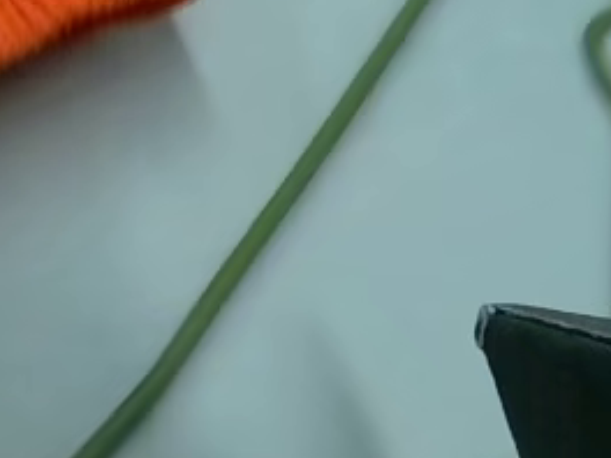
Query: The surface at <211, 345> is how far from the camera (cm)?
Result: 14.5 cm
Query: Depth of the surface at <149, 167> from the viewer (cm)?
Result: 15.3 cm
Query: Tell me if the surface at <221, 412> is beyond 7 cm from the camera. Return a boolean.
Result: true
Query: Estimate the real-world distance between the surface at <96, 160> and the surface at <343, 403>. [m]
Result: 0.057 m
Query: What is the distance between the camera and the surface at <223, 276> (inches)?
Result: 6.0 in
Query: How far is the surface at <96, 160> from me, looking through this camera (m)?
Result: 0.149 m
